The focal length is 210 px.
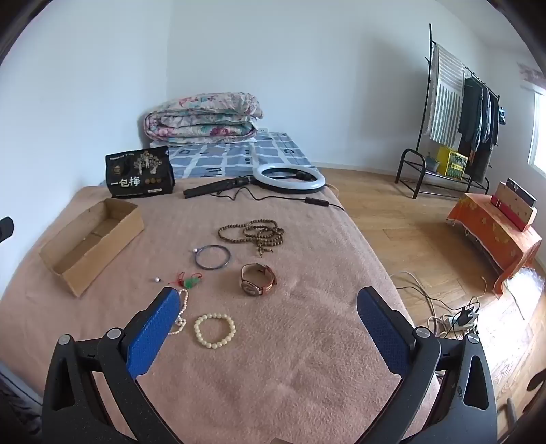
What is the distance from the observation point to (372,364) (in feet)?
0.742

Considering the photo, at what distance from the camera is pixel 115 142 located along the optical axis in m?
0.820

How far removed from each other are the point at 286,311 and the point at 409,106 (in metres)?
2.252

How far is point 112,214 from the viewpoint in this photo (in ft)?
1.551

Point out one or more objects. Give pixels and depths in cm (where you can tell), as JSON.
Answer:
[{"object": "clothes rack", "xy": [424, 105]}, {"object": "bed", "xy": [307, 342], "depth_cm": 26.4}, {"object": "folded floral quilt", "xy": [203, 118], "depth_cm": 110.2}]

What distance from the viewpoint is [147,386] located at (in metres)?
0.182

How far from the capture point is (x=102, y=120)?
2.196 ft

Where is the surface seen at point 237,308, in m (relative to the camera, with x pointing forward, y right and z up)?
(0.309, -0.049, -0.126)

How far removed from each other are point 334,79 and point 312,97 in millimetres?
266

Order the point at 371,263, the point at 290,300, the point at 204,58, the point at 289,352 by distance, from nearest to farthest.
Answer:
1. the point at 289,352
2. the point at 290,300
3. the point at 371,263
4. the point at 204,58

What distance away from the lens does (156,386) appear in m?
0.186

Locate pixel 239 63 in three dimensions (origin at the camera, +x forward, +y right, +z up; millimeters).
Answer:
(1274, -225, 1284)

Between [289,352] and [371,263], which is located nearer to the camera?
[289,352]

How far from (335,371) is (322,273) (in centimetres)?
18.6

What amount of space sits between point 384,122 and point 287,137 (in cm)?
103.6

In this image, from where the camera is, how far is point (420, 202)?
1.447 meters

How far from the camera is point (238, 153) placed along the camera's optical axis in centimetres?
102.7

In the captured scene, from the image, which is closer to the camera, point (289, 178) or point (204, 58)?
point (289, 178)
